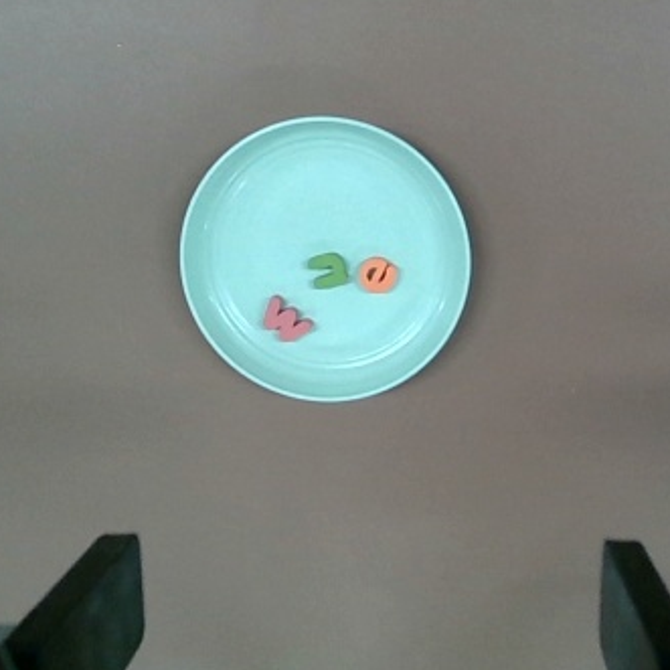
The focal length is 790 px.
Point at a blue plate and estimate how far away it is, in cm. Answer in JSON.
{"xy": [310, 187], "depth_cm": 54.1}
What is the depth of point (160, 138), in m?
0.542
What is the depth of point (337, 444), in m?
0.588
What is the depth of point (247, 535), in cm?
60.5
